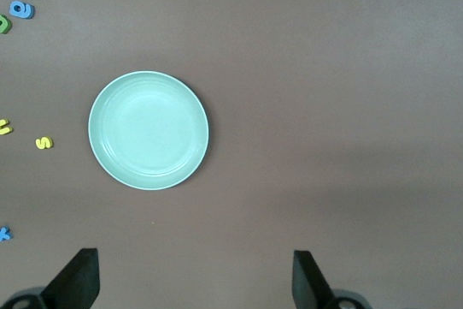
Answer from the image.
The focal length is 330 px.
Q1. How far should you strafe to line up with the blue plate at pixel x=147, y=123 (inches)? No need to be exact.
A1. left 4 in

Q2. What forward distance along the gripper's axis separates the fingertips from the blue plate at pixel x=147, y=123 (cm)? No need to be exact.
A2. 41 cm

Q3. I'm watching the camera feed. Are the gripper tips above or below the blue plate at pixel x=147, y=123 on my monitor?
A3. below

